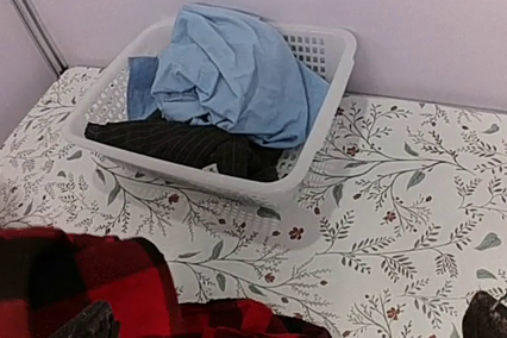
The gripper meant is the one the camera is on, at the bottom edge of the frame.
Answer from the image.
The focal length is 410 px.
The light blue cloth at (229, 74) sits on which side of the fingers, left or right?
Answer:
left
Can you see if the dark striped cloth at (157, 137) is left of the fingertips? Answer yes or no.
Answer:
yes
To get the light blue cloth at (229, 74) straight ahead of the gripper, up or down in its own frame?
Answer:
down
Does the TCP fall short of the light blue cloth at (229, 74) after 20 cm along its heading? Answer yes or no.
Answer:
yes
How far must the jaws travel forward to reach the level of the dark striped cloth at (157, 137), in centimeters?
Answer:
37.5
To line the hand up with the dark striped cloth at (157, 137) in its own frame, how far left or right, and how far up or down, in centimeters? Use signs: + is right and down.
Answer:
(-16.1, 14.6)
